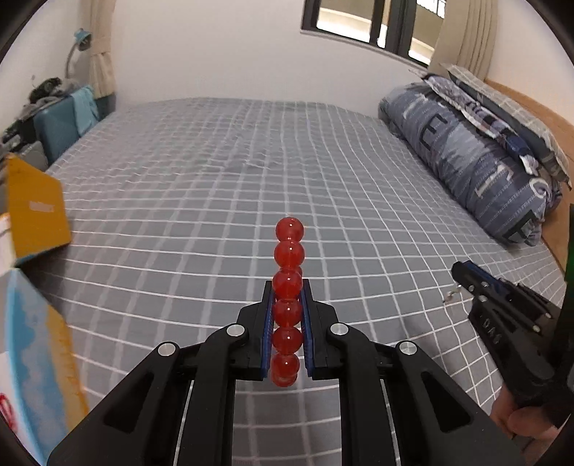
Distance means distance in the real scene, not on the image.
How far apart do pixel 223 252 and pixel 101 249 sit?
214mm

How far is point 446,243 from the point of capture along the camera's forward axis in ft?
1.306

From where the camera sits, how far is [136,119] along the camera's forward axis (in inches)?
27.45

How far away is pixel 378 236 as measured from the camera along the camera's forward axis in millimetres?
387

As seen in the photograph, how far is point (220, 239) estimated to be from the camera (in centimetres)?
32.9

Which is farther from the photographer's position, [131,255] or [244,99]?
[244,99]

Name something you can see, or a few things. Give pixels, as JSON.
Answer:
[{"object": "open lid", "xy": [37, 211]}, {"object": "earring", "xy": [452, 293]}, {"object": "red bead bracelet", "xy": [288, 255]}, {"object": "teal suitcase", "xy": [58, 124]}]

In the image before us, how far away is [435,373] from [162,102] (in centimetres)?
120.1

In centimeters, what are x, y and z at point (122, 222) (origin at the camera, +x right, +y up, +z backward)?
(-29.6, 2.0, -32.3)

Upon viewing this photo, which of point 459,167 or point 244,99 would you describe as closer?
point 459,167

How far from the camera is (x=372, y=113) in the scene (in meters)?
0.980

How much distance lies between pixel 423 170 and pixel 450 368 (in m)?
0.745

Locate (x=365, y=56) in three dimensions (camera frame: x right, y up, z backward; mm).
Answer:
(371, 840, -766)

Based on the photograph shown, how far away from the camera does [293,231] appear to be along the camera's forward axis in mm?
119

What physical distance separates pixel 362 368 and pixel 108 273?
33.5 cm

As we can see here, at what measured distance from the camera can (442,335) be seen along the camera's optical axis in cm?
23.6

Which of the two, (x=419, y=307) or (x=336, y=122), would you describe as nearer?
(x=419, y=307)

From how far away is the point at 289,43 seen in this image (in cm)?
73.3
